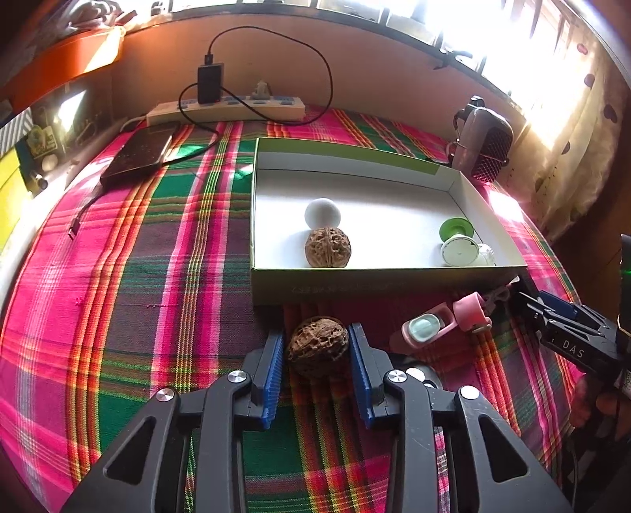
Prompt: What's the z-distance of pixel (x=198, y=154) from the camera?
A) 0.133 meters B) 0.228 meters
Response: B)

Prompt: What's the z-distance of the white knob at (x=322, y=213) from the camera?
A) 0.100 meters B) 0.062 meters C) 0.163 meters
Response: C)

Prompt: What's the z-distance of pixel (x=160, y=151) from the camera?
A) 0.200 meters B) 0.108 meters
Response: A)

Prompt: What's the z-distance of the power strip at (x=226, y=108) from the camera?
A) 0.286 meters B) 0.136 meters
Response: A)

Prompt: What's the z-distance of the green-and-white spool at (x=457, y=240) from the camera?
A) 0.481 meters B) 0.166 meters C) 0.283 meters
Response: B)

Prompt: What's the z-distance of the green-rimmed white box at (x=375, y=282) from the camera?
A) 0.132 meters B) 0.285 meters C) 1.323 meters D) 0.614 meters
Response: A)

